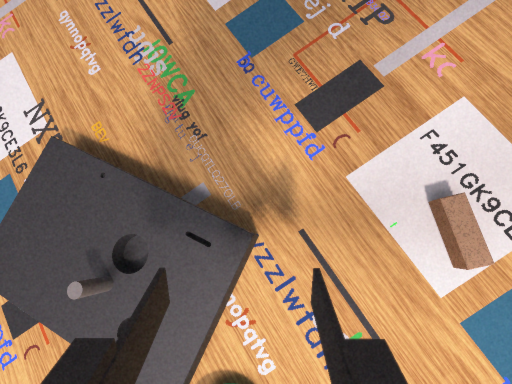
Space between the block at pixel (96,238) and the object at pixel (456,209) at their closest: 14.4 centimetres
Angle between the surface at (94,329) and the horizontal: 0°
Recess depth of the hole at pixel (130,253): 1.6 centimetres
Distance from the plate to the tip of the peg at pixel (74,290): 3.3 centimetres
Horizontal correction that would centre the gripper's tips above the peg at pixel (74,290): 12.5 centimetres
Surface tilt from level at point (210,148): 0°
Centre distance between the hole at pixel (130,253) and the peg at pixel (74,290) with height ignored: 3.0 centimetres
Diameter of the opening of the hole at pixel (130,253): 3.2 centimetres
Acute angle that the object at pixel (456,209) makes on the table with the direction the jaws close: 77°
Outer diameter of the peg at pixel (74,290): 1.2 centimetres
